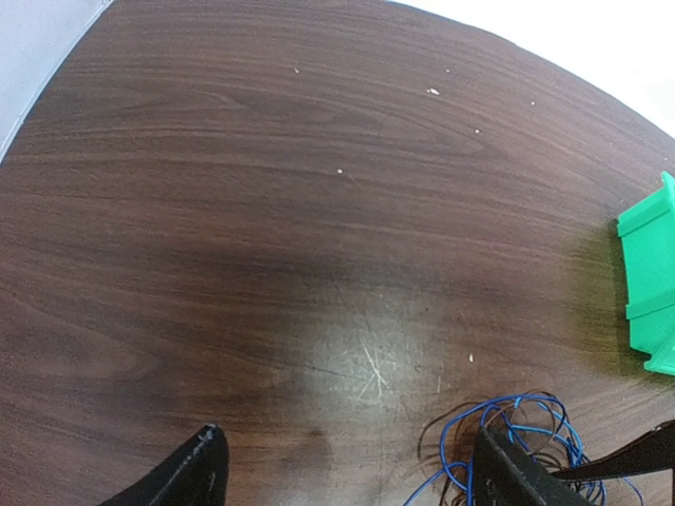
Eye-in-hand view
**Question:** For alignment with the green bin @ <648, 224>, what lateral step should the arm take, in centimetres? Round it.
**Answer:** Right 29 centimetres.

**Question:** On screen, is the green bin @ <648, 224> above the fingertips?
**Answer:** Yes.

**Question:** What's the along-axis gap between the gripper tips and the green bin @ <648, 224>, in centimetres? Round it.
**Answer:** 19 centimetres.

